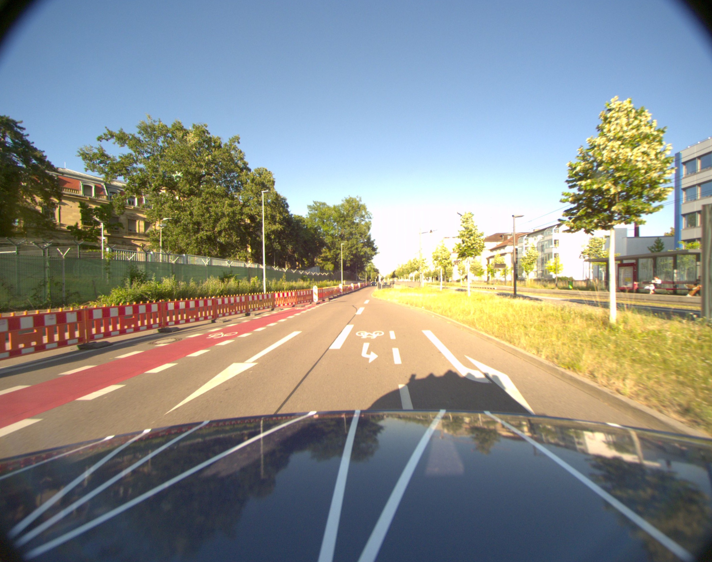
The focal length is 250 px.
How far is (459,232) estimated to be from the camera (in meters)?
16.3

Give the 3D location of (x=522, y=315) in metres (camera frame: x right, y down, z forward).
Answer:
(6.18, 1.29, 9.25)

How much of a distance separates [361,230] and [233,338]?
53811 millimetres

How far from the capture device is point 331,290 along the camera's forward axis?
2450cm

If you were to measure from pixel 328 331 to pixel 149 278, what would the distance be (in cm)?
1175

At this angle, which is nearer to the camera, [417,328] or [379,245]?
[417,328]

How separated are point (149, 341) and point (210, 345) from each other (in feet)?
8.43

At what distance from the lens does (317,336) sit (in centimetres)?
779

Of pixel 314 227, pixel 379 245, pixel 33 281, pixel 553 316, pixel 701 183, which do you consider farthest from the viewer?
pixel 379 245

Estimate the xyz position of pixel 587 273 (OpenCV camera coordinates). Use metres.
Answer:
(49.11, -1.52, 52.95)

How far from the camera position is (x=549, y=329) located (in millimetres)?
6912

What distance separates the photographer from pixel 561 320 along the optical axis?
25.2ft

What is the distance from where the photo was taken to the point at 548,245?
2218 inches

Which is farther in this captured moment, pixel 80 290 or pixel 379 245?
pixel 379 245

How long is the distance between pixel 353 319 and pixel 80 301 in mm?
11726

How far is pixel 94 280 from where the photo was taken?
1137 centimetres

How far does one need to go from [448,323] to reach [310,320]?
5809 millimetres

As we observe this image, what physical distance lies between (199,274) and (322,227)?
41192 millimetres

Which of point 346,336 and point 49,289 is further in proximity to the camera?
point 49,289

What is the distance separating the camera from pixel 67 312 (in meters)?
9.52

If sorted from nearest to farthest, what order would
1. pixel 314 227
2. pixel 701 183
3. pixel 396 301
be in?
pixel 396 301 < pixel 701 183 < pixel 314 227

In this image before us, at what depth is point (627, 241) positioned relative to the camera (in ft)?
169

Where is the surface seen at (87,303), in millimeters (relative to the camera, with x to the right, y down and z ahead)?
(-11692, 974, 11062)
